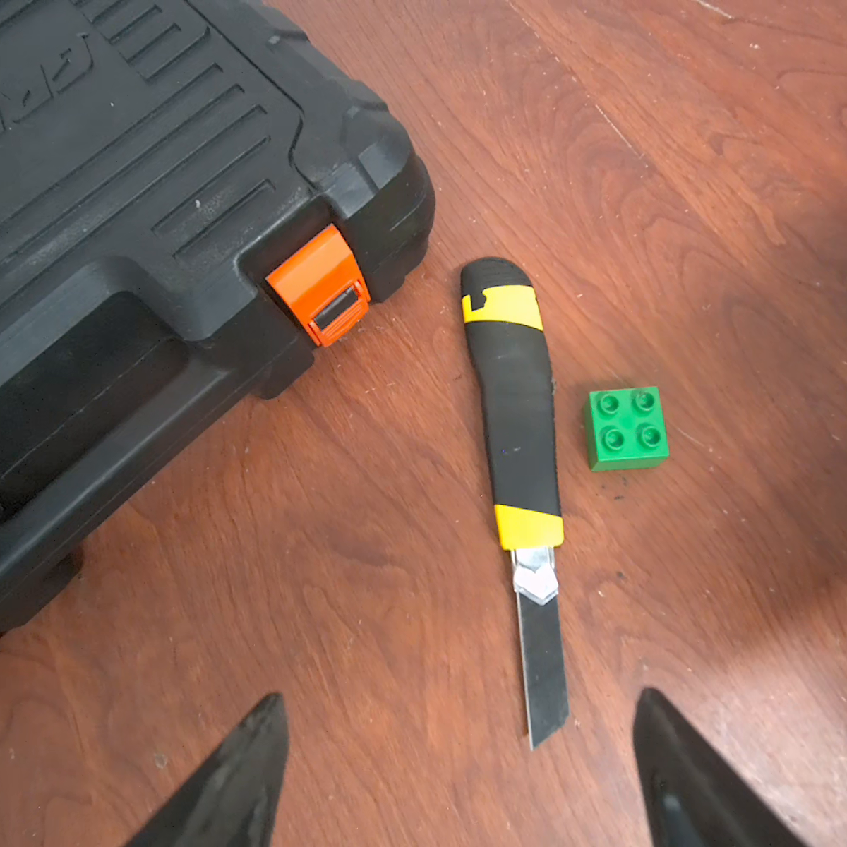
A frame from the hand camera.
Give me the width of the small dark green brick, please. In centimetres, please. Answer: 3.5
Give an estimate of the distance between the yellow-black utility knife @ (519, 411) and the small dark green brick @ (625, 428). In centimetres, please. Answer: 4.9
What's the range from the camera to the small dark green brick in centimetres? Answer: 21.8
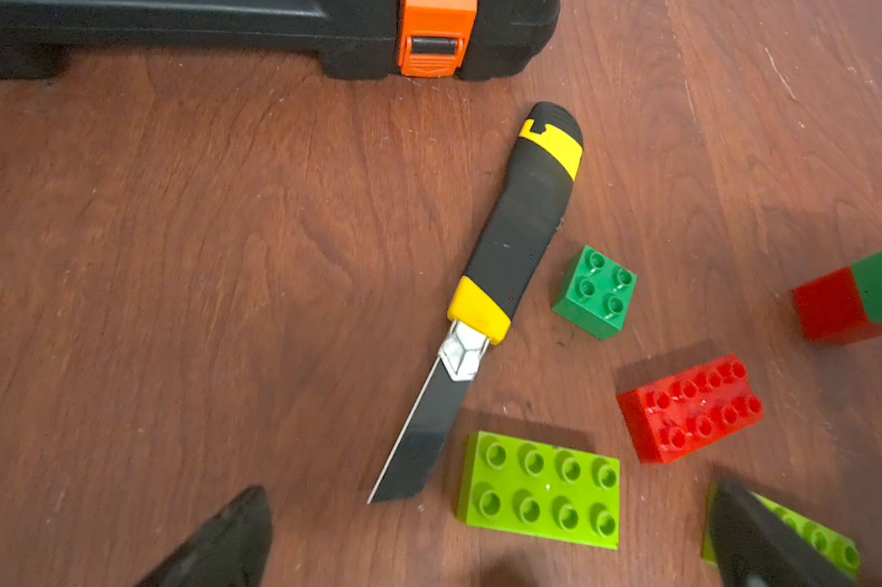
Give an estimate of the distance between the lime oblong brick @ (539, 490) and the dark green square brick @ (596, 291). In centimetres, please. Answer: 8.6
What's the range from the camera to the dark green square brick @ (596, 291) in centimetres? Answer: 21.7
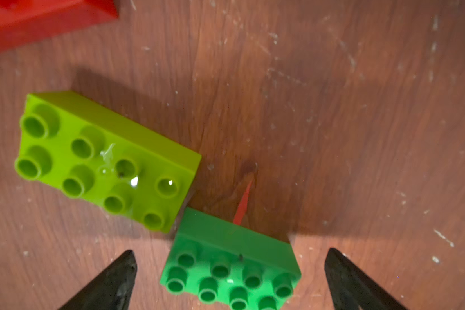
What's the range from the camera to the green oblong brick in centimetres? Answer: 8.8
